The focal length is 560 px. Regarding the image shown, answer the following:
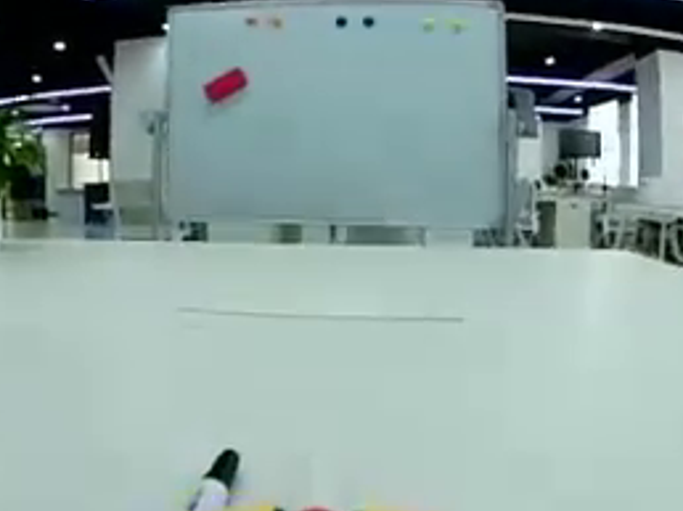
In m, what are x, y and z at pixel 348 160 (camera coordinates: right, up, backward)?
(0.017, 0.239, -1.384)

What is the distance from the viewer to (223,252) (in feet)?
3.283

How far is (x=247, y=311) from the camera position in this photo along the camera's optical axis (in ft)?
1.842

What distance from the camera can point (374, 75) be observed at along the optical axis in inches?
52.89

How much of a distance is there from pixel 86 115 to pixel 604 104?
5774mm

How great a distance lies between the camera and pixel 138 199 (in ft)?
12.200

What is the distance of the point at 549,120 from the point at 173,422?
6432mm

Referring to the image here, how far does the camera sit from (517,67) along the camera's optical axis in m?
5.834

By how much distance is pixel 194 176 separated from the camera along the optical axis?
1.424m

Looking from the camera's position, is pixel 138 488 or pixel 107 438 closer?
pixel 138 488

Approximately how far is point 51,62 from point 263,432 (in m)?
6.033

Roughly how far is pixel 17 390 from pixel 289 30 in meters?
1.229

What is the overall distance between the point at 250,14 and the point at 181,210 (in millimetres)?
553

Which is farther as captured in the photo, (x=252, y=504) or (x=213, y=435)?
(x=213, y=435)

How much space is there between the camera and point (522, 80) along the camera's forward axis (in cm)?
590.8

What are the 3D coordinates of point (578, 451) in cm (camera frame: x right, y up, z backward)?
(12.2, -10.1, -25.6)

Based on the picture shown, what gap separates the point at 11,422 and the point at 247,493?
0.155 metres

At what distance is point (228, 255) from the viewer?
0.971m

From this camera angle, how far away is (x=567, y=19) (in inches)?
193.44

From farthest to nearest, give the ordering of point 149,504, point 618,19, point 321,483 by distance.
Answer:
point 618,19 > point 321,483 > point 149,504

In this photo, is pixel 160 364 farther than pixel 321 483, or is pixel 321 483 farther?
pixel 160 364

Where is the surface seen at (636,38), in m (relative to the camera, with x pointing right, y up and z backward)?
(3.427, 2.470, -5.424)

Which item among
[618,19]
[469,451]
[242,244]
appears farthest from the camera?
[618,19]
